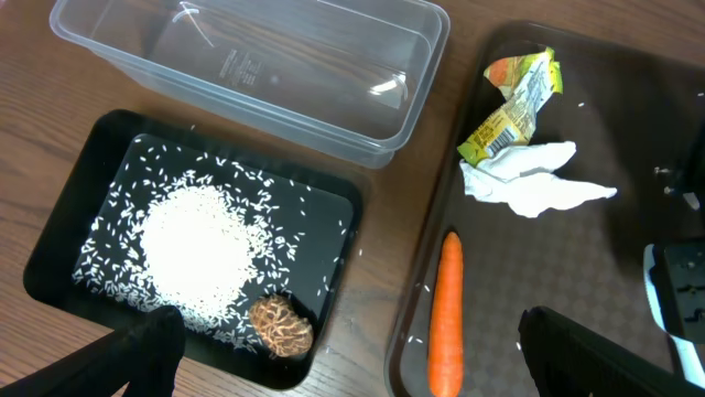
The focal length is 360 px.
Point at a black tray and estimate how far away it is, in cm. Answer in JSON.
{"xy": [556, 260], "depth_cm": 33.8}
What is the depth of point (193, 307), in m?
0.338
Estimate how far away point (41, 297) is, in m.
0.329
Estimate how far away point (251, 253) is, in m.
0.347
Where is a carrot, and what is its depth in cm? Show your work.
Location: (446, 314)
Endpoints: (432, 314), (462, 314)
Size in the image = 462 - 432 = 30 px
Physical size ≈ 2.6 cm
Distance = focal length · physical size / size in the image = 360 · 2.6 / 30 = 31.2 cm
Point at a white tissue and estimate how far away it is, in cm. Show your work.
Location: (512, 180)
Endpoints: (530, 146), (545, 208)
Size in the image = √((545 - 530)² + (208 - 146)²) = 64 px
Physical size ≈ 5.8 cm
Distance = focal length · physical size / size in the image = 360 · 5.8 / 64 = 32.6 cm
